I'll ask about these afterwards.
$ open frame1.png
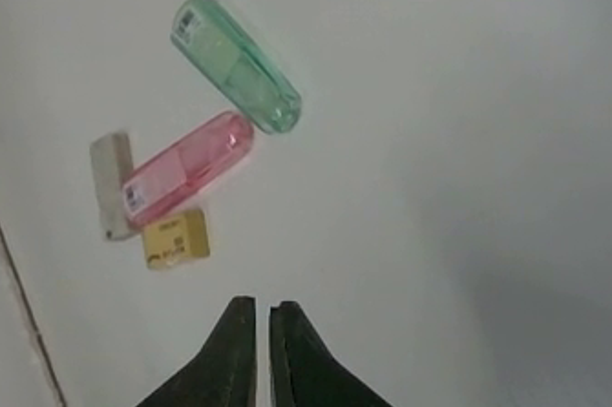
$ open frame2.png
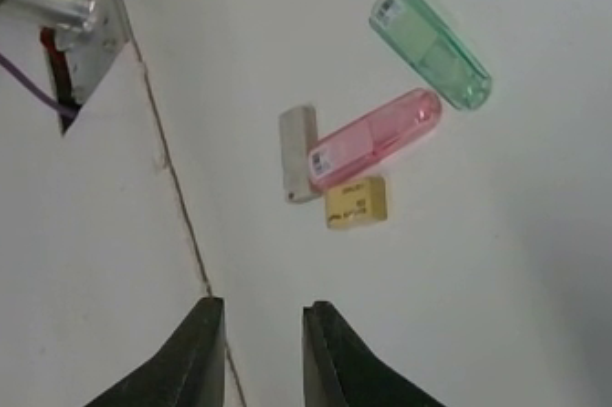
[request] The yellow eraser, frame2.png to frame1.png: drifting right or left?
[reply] left
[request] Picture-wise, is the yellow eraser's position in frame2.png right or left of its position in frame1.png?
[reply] right
